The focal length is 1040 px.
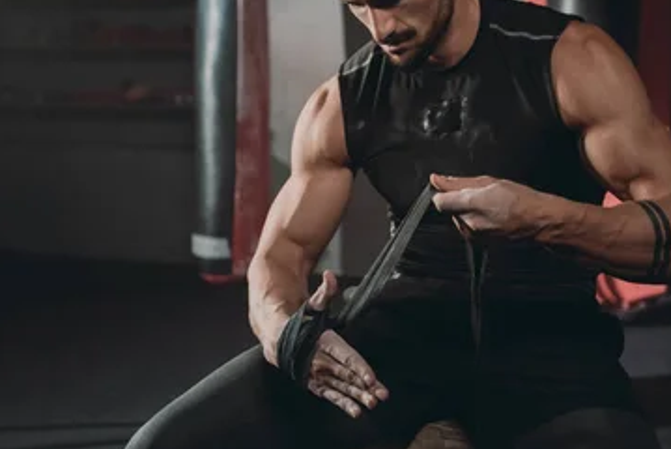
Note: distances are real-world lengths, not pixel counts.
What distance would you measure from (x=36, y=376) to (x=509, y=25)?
2433mm

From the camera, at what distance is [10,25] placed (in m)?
5.96

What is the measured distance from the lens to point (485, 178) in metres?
1.32

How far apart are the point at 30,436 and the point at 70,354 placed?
845mm

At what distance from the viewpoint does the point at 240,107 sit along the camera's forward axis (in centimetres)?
442

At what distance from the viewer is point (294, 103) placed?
508 cm

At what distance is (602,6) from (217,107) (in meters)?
1.67

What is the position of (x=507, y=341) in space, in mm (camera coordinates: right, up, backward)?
(250, -170, -1522)

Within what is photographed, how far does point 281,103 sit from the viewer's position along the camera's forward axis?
5104mm

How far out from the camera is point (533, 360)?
58.7 inches

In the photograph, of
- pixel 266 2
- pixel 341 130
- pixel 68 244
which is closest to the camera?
pixel 341 130

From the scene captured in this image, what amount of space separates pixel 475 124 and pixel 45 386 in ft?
7.43

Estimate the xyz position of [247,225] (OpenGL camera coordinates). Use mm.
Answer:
(-374, -3, -4486)

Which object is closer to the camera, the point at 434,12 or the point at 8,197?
the point at 434,12

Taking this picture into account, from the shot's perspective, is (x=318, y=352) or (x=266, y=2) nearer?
(x=318, y=352)

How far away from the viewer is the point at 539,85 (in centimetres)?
156

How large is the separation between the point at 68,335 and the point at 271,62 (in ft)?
5.70

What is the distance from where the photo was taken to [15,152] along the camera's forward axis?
5998 millimetres

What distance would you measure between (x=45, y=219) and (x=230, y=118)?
1939mm

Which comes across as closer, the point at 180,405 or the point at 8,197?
the point at 180,405

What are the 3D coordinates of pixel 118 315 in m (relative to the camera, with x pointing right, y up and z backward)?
(-0.90, -0.38, -4.42)

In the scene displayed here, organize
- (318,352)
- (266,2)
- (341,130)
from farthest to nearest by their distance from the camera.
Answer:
(266,2) → (341,130) → (318,352)

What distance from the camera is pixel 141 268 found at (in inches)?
216
